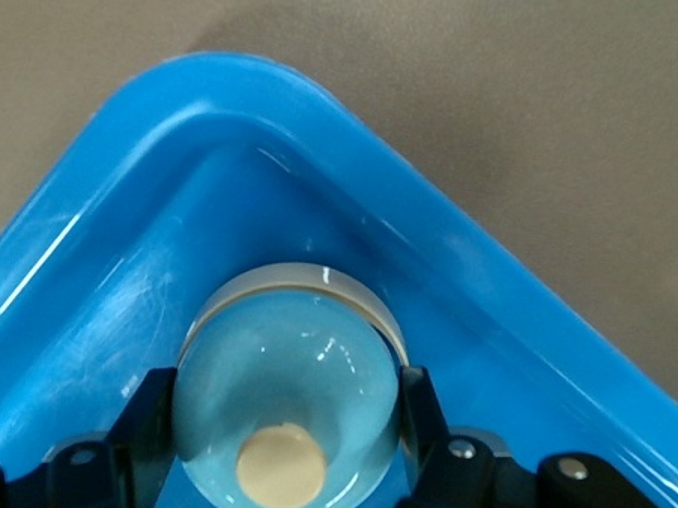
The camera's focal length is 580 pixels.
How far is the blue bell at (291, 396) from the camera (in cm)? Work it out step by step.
True span ≈ 5.3 cm
Endpoints: (173, 396), (397, 396)
Span in the image = 397 - 173 = 224 px
Distance = focal length × true span / span in the image = 580 × 5.3 / 224 = 13.7 cm
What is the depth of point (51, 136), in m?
0.161
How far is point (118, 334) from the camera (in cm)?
17.2
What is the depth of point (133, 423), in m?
0.127
